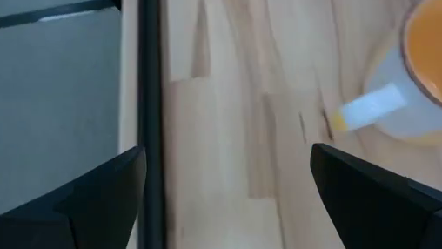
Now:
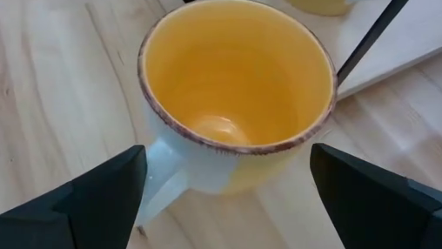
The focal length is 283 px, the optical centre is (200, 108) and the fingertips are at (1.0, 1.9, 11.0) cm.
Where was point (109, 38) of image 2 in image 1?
out of view
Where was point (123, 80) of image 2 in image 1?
[338, 19]
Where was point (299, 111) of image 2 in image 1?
out of view
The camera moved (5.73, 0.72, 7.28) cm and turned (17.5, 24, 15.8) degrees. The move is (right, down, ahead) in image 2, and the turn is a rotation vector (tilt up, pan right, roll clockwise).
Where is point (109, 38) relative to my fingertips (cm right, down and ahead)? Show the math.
Match in image 1: out of view, so can't triangulate
Estimated depth ≈ 25.8 cm
Right of the camera = (x - centre x) · depth / focal length = (109 - 200) · 25.8 / 283 = -8.3 cm
Down from the camera = (y - centre y) · depth / focal length = (38 - 108) · 25.8 / 283 = -6.4 cm
From the fingertips = (right, down, depth) - fingertips = (-8.3, -6.4, 25.8) - (1.0, 1.9, 11.0) = (-9.3, -8.3, 14.8) cm
Would the fingertips close on that exact spot? no
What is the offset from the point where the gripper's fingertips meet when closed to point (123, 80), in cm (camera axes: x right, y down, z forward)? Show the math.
Match in image 1: (338, 19)
Lens distortion: small
Without the rotation = (338, 19) rotated by (-17.5, -24, -15.8) degrees = (193, 98)
Parallax in x = 193 - 123 = 70 px
Pixels from centre = 193 - 200 = -7 px
Depth = (focal length · move right - pixels from centre · move ahead) / parallax = (283 · 5.73 - (-7) · 7.28) / 70 = (1621.59 - (-50.96)) / 70 = 1672.55 / 70 = 23.9 cm
Right of the camera = (x - centre x) · depth / focal length = (123 - 200) · 23.9 / 283 = -6.5 cm
Down from the camera = (y - centre y) · depth / focal length = (80 - 108) · 23.9 / 283 = -2.4 cm
From the fingertips = (right, down, depth) - fingertips = (-6.5, -2.4, 23.9) - (1.0, 1.9, 11.0) = (-7.5, -4.3, 12.9) cm
Would the fingertips close on that exact spot? no
